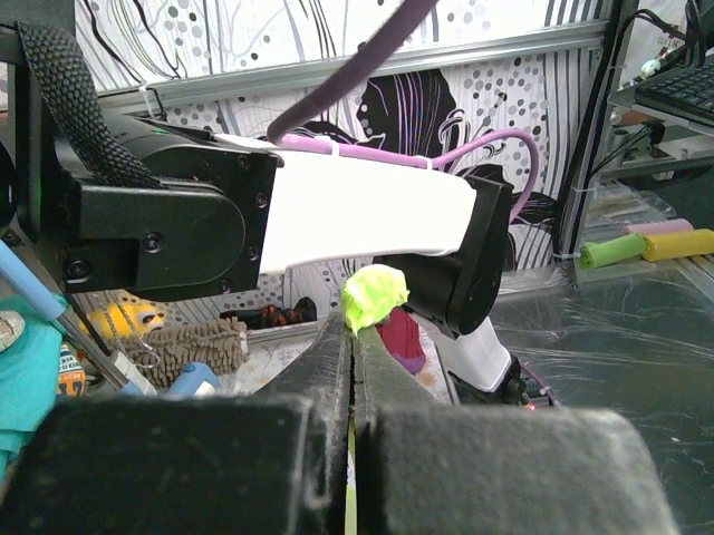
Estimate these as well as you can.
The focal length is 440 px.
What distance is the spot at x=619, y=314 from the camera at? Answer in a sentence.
In camera coordinates, the spot at x=619, y=314 has a depth of 784 millimetres.

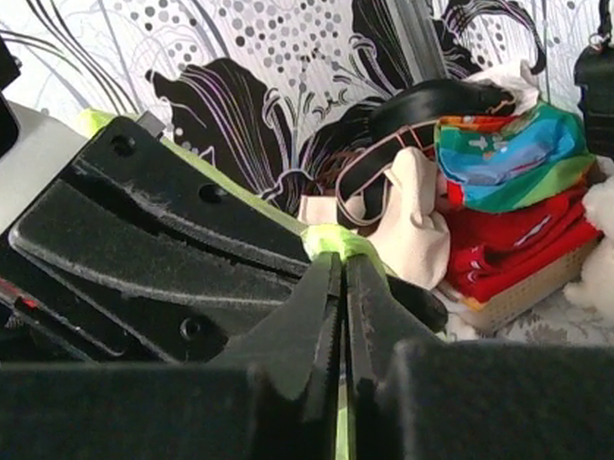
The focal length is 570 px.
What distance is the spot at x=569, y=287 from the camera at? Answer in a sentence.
In camera coordinates, the spot at x=569, y=287 has a depth of 721 millimetres.

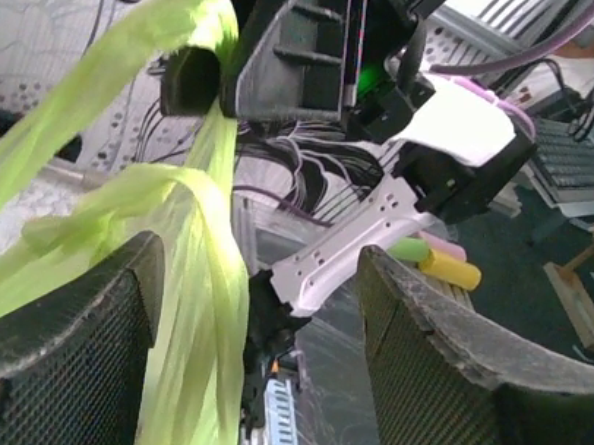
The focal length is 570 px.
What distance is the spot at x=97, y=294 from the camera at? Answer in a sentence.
In camera coordinates, the spot at x=97, y=294 has a depth of 99 millimetres.

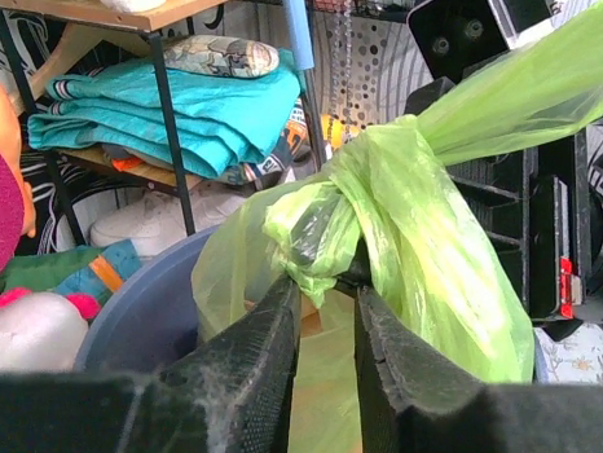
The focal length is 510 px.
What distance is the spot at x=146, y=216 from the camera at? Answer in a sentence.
In camera coordinates, the spot at x=146, y=216 has a depth of 677 millimetres.

